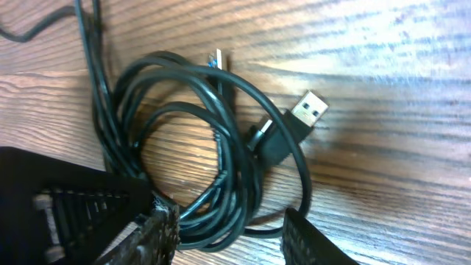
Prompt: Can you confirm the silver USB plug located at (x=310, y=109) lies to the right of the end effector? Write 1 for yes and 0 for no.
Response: 1

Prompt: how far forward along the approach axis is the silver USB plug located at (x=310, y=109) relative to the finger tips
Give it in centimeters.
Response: 3.8

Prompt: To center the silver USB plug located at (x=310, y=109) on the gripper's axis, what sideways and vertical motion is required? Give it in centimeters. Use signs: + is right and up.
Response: [3.7, 3.3]

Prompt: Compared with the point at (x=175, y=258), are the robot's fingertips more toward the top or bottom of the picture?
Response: top

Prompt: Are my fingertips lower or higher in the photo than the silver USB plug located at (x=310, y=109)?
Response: lower

